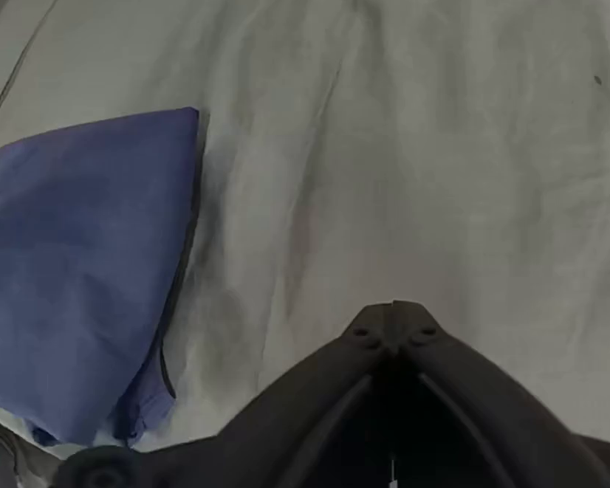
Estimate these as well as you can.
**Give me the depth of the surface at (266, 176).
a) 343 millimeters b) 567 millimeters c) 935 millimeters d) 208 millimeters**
d

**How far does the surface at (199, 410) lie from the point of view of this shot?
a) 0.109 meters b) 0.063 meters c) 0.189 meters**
c

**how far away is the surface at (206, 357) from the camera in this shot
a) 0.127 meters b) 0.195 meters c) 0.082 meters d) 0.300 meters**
b

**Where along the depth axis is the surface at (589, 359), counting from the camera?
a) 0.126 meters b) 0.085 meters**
a

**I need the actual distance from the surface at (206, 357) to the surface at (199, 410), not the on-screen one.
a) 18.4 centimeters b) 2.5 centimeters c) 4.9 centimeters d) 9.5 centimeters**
b

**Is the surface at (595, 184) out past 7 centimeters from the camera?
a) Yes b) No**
a

